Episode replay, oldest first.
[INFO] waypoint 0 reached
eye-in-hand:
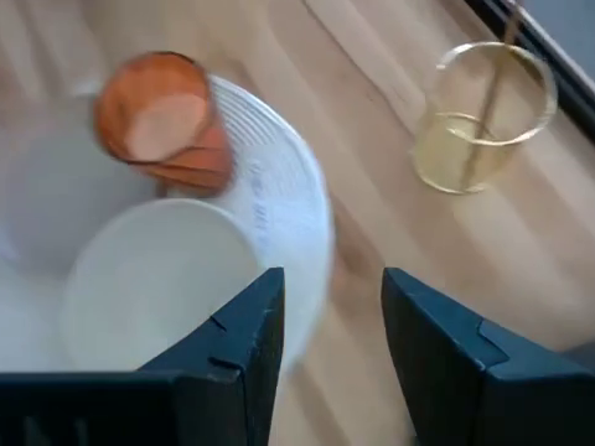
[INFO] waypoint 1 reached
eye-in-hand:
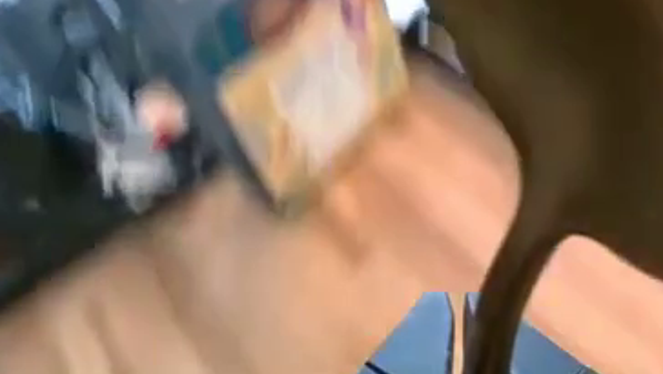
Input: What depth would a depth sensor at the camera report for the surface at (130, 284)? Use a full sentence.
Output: The estimated depth of the surface at (130, 284) from the camera is 584 mm.
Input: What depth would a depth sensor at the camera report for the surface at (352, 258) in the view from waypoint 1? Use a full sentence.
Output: The distance from the camera to the surface at (352, 258) in the view from waypoint 1 comes out to 524 mm.
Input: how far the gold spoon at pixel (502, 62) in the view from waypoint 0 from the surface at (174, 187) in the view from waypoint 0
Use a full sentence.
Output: The estimated distance from the surface at (174, 187) in the view from waypoint 0 to the gold spoon at pixel (502, 62) in the view from waypoint 0 is 340 mm.
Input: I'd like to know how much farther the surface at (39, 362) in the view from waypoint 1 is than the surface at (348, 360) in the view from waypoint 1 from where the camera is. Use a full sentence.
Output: The depth offset of the surface at (39, 362) in the view from waypoint 1 relative to the surface at (348, 360) in the view from waypoint 1 is 92 mm.
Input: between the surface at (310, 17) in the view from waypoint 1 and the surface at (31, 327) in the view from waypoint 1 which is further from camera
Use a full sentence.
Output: For the surface at (310, 17) in the view from waypoint 1 versus the surface at (31, 327) in the view from waypoint 1, the deeper object is the surface at (31, 327) in the view from waypoint 1.
